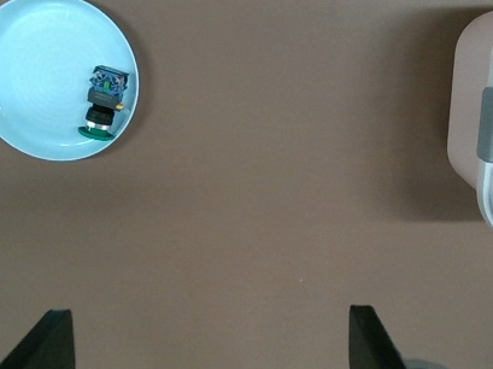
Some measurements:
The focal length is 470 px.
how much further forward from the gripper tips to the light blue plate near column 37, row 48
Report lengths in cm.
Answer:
36.4 centimeters
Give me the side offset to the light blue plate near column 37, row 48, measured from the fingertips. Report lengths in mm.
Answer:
left: 219 millimeters
